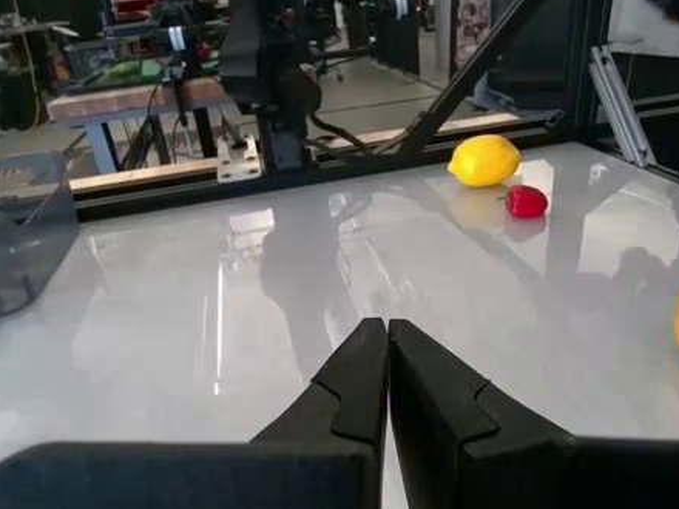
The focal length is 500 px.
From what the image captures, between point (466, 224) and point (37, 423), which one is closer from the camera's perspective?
point (37, 423)

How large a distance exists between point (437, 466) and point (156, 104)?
1.567 metres

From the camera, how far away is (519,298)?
0.331 m

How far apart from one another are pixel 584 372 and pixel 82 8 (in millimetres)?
4548

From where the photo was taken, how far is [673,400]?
9.55 inches

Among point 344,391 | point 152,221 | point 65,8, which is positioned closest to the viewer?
point 344,391

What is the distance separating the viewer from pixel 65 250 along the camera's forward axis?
46.4 centimetres

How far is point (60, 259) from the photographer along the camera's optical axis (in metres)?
0.453

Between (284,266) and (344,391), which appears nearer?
(344,391)

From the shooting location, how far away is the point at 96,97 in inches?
56.42

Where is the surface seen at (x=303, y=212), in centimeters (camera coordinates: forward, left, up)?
(49.9, 3.6, 4.2)

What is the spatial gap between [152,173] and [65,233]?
169mm

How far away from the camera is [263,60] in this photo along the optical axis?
492mm

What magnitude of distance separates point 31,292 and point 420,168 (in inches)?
15.79

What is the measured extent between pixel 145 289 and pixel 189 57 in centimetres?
128.8

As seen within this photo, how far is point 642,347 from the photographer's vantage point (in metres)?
0.278

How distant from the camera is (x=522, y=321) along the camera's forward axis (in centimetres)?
30.9

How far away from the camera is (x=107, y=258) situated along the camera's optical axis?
45.2cm

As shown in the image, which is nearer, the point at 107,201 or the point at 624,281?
the point at 624,281

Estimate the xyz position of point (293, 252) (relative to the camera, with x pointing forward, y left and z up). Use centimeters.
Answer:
(42.3, 3.8, 0.2)

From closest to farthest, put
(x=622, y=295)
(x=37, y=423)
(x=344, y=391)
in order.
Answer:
(x=344, y=391) → (x=37, y=423) → (x=622, y=295)

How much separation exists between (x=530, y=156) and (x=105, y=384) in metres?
0.491

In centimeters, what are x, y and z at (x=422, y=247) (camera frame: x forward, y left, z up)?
(40.8, -6.7, 0.6)
